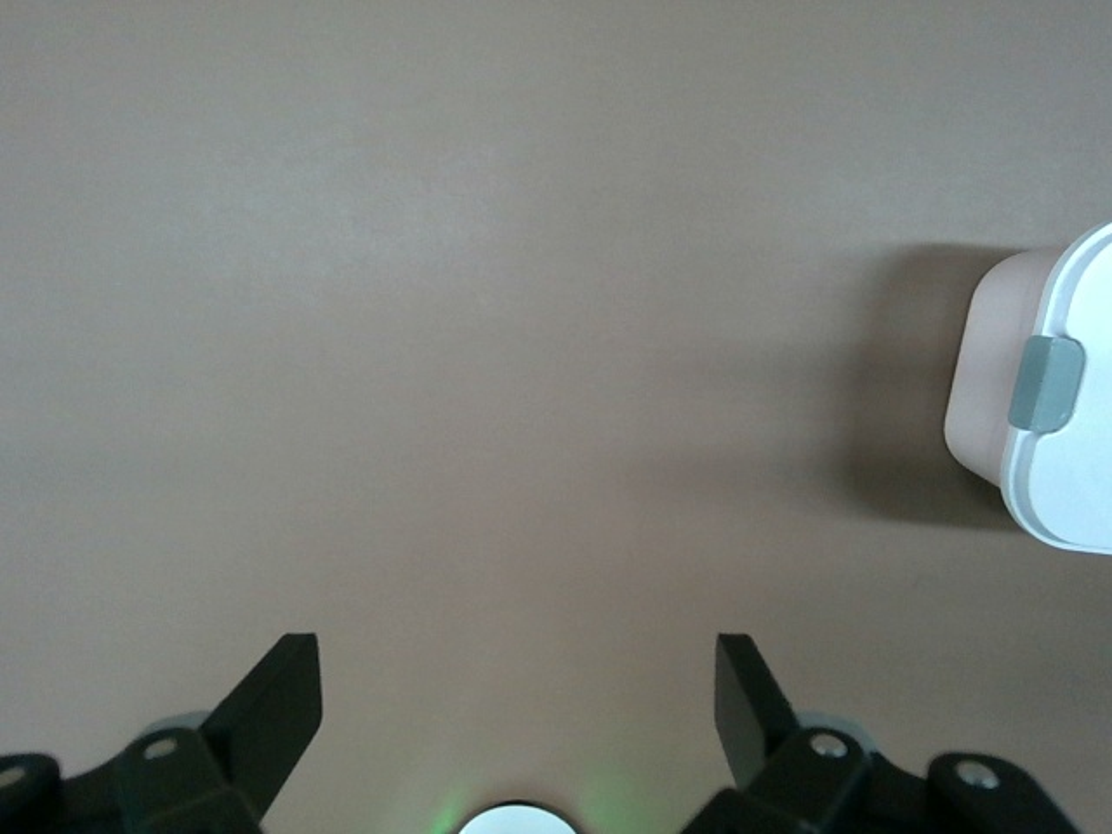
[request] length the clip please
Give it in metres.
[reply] 0.067 metres
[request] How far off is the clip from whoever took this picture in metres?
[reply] 0.462 metres
